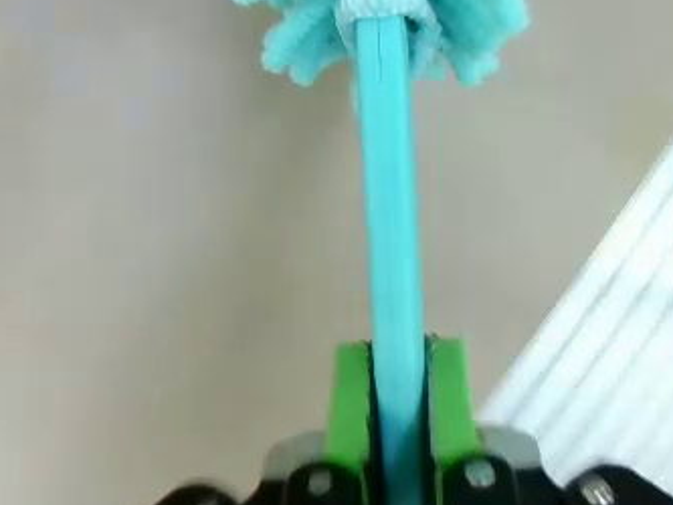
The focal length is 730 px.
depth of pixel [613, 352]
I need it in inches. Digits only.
20.9

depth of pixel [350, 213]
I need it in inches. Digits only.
12.9

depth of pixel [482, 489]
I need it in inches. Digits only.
4.1

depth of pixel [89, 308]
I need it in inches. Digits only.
12.5

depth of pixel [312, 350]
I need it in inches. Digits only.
13.4

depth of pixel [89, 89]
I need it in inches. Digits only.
11.8

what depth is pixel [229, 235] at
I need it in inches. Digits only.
12.7

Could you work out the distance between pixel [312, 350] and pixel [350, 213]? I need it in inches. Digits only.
2.6

